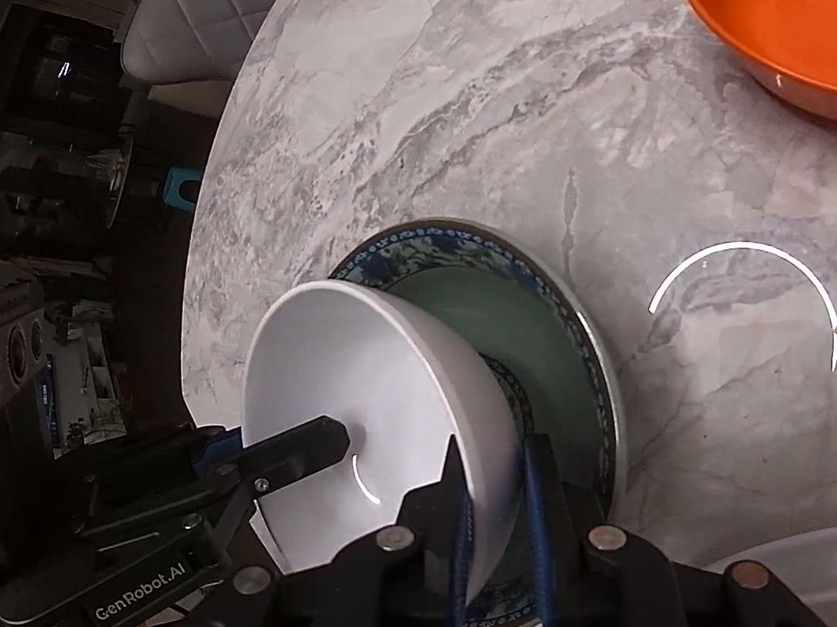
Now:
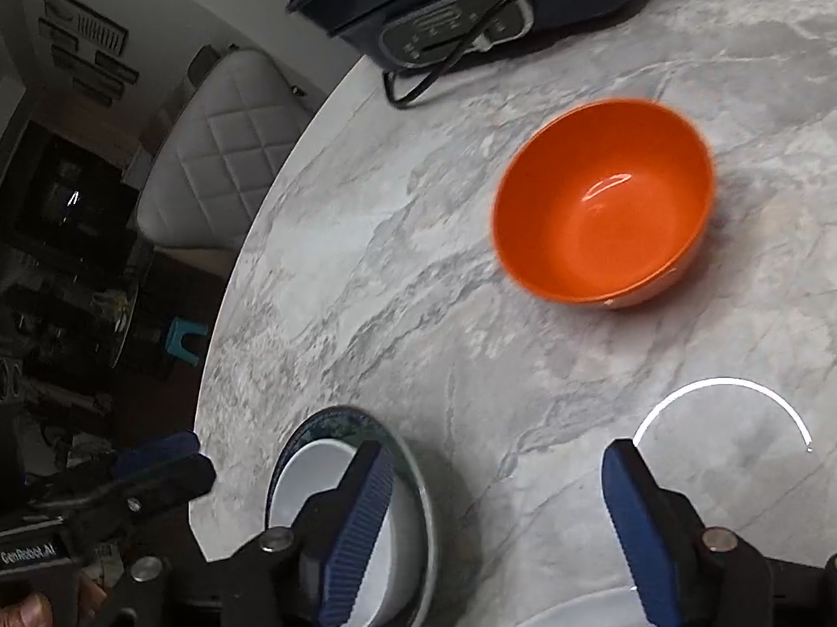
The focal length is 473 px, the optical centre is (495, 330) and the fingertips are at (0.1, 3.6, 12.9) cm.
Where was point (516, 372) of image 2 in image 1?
[679, 191]
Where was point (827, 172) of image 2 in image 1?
out of view
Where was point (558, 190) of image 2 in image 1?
out of view
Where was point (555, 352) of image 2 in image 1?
[741, 170]
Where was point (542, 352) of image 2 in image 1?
[721, 167]
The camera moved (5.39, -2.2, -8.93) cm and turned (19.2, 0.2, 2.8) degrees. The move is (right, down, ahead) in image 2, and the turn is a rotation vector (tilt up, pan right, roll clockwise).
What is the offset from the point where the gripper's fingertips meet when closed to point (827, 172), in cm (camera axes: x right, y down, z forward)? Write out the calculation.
Same point in image 1: out of view, so can't triangulate
Estimated depth ~ 18.5 cm
Right of the camera ~ 16.7 cm
Down from the camera ~ -8.0 cm
Offset = (right, down, depth) - fingertips = (16.7, -8.0, 18.5) - (0.1, 3.6, 12.9) = (16.6, -11.6, 5.6) cm
Would the fingertips close on that exact spot? no
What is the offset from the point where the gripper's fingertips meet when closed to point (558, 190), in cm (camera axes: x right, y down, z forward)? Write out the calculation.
Same point in image 1: out of view, so can't triangulate
Estimated depth ~ 24.8 cm
Right of the camera ~ 3.4 cm
Down from the camera ~ -7.6 cm
Offset = (right, down, depth) - fingertips = (3.4, -7.6, 24.8) - (0.1, 3.6, 12.9) = (3.3, -11.2, 11.9) cm
Would the fingertips close on that exact spot? no
